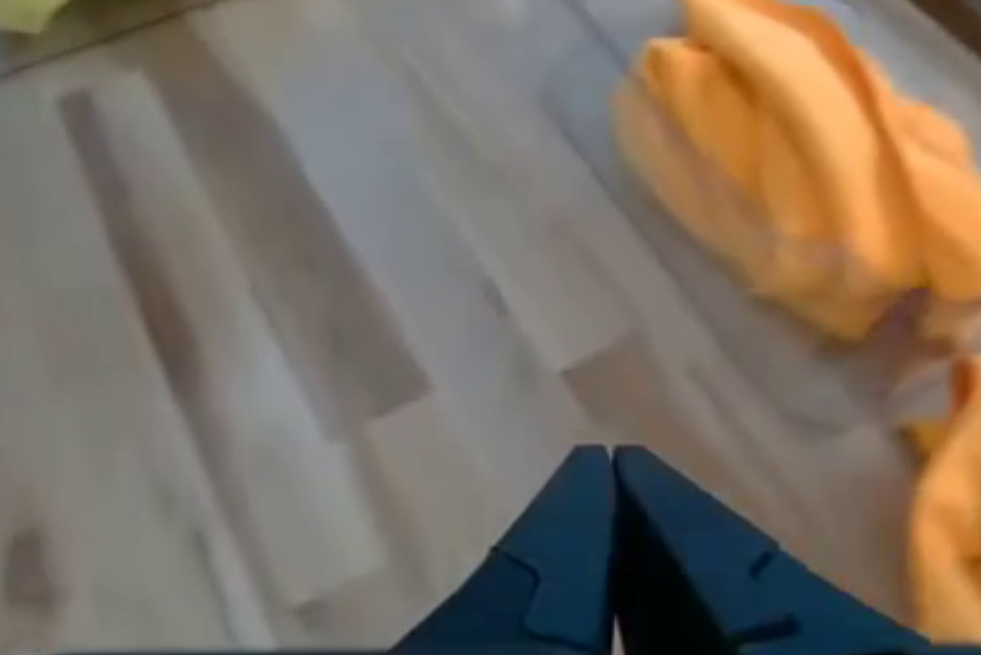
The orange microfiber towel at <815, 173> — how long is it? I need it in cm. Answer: That's around 16.2 cm.
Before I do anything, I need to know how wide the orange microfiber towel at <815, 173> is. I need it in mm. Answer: Maybe 96 mm.
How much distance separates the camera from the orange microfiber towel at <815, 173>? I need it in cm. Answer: It's about 30.6 cm away.
